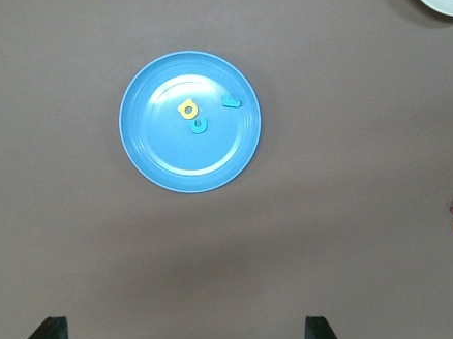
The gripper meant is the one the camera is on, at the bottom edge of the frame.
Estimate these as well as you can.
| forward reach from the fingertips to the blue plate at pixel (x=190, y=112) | 41.8cm |
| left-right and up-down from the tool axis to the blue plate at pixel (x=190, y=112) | 2.2cm to the left and 11.4cm up |
